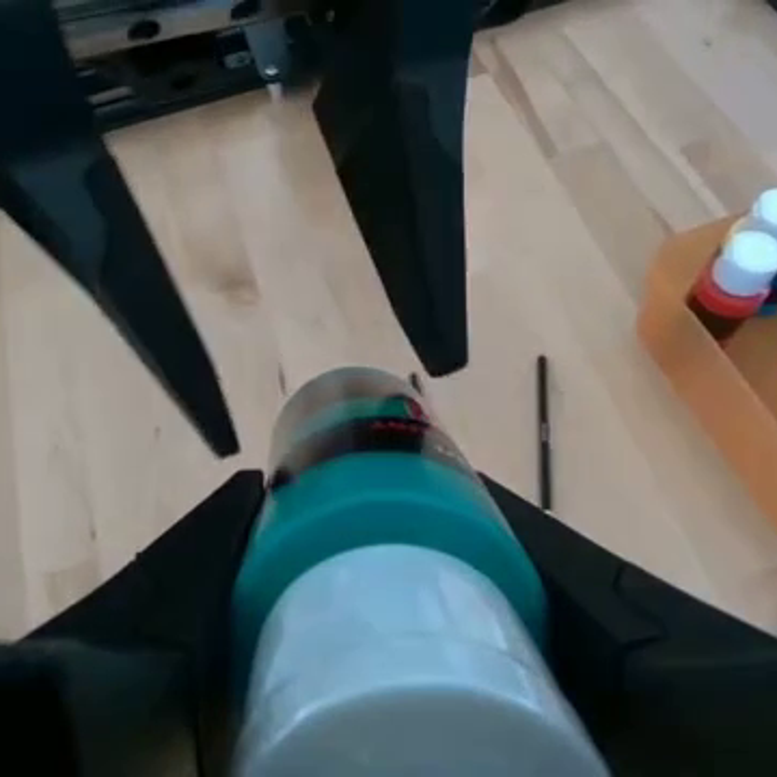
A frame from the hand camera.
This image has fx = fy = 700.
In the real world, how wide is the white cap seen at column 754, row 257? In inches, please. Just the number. 1.1
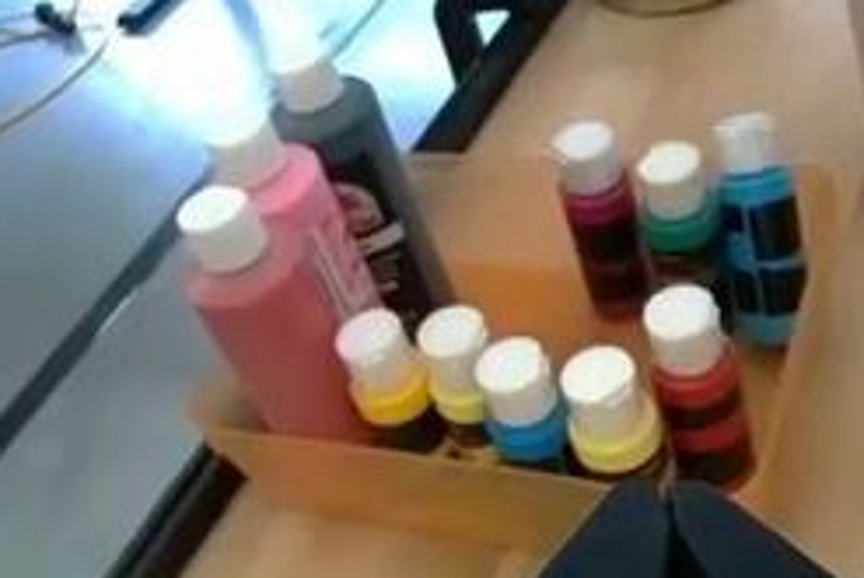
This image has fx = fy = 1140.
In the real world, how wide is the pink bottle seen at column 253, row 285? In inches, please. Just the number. 1.9
